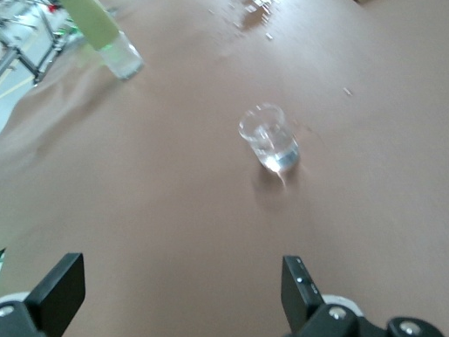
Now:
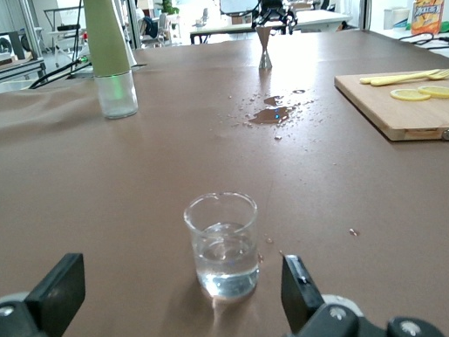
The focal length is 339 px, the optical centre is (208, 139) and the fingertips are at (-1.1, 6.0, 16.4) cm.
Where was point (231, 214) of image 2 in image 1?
[266, 119]
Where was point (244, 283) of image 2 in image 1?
[291, 154]
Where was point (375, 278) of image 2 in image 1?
[370, 118]
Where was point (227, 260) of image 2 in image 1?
[275, 147]
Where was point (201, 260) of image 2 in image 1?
[261, 154]
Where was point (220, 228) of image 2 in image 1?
[263, 130]
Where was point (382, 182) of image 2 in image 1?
[360, 42]
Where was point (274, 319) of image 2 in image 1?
[317, 169]
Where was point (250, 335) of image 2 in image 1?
[307, 181]
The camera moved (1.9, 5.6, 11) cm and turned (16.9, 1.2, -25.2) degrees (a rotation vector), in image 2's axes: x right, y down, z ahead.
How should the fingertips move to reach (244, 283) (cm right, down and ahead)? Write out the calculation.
In image 1: (291, 154)
Lens distortion: small
Corrected for the turn = (291, 154) rotated by (-16.9, -1.2, 25.2) degrees = (252, 291)
Shift in x = 252 - 244 = 8 px, too small to triangulate
Depth ≈ 23.0 cm
Right of the camera = (x - centre x) · depth / focal length = (244 - 208) · 23.0 / 339 = 2.4 cm
Down from the camera = (y - centre y) · depth / focal length = (283 - 139) · 23.0 / 339 = 9.8 cm
Offset = (right, down, depth) - fingertips = (2.4, 9.8, 23.0) - (-1.1, 6.0, 16.4) = (3.5, 3.8, 6.6) cm
Between the fingers? no
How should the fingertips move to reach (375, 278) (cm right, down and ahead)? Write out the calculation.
In image 1: (370, 118)
Lens distortion: small
Corrected for the turn = (370, 118) rotated by (-16.9, -1.2, 25.2) degrees = (341, 290)
Shift in x = 341 - 375 = -34 px
Pixels from centre = 341 - 208 = 133 px
Depth = (focal length · move right - pixels from centre · move ahead) / shift = (339 · 1.9 - 133 · 11) / (-34) = (644.1 - 1463) / (-34) = -818.9 / (-34) = 24.1 cm
Right of the camera ≈ 11.9 cm
Down from the camera ≈ 10.0 cm
Offset = (right, down, depth) - fingertips = (11.9, 10.0, 24.1) - (-1.1, 6.0, 16.4) = (13.0, 4.0, 7.7) cm
Between the fingers? no
